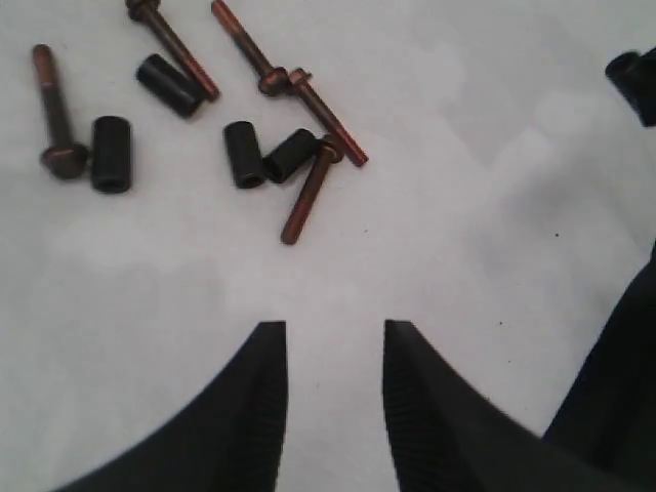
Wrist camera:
Input: At what distance from the camera does point (583, 157) appear? Roughly is fine.
Output: around 436 millimeters
Input: What is the distance between the camera and point (154, 213)? Roughly is fine.
Output: around 250 millimeters
Input: Of the two, point (180, 84) and point (200, 427), which is closest to the camera?
Output: point (200, 427)
Input: How far does the camera sit from point (559, 136)? Roughly is fine.
Output: around 433 millimeters
Input: At what distance from the camera does point (166, 173) appear? Roughly is fine.
Output: around 261 millimeters
Input: Need depth of point (31, 58) from the camera. Roughly is fine.
Output: around 254 millimeters
